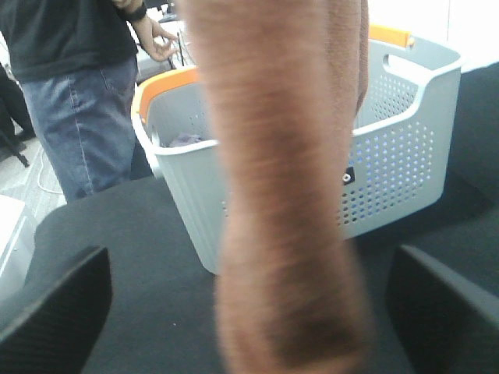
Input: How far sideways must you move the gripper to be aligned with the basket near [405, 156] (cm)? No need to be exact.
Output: right by 15 centimeters
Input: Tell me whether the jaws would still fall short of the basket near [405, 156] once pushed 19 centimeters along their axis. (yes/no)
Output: yes
